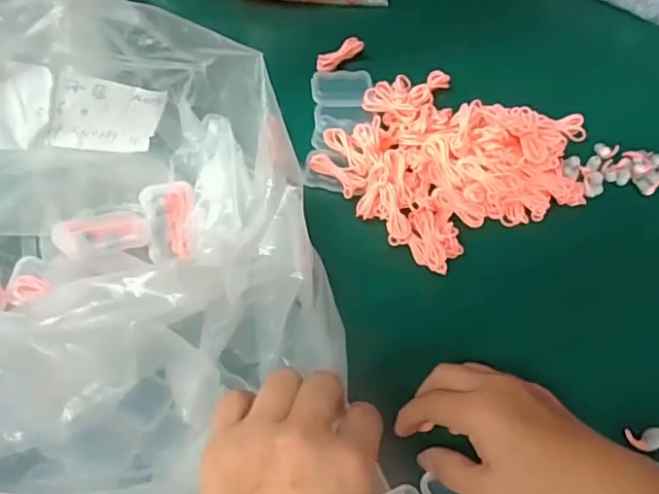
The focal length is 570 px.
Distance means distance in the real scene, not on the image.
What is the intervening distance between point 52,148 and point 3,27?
0.080m

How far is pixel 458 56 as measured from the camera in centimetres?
66.3

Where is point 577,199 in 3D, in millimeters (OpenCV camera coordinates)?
(206, -39, 476)

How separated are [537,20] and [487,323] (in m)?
0.364

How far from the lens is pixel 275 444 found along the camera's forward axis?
23.9 centimetres

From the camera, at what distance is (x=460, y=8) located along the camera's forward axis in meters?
0.649

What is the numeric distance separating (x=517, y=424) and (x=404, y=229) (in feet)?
0.589

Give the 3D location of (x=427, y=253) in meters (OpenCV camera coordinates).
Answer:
(0.075, 0.005, 0.438)

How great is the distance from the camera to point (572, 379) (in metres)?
0.472

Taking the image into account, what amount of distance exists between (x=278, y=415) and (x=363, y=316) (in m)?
0.243

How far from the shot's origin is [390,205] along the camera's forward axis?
447 mm

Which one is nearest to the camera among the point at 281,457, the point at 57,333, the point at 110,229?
the point at 281,457

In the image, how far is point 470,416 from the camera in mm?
326

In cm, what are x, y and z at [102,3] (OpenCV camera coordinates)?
(-13.4, -14.3, 33.7)

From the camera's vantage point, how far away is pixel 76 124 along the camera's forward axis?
0.359 m

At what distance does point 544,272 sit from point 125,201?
341 mm

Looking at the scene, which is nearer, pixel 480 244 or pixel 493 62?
pixel 480 244

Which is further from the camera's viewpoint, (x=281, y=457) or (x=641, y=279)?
(x=641, y=279)

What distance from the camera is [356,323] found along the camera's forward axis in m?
0.492

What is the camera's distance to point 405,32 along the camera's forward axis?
2.151 ft

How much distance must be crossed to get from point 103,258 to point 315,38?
0.368 meters

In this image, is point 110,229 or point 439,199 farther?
point 439,199

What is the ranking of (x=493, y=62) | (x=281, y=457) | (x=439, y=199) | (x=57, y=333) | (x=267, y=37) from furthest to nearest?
(x=493, y=62)
(x=267, y=37)
(x=439, y=199)
(x=57, y=333)
(x=281, y=457)
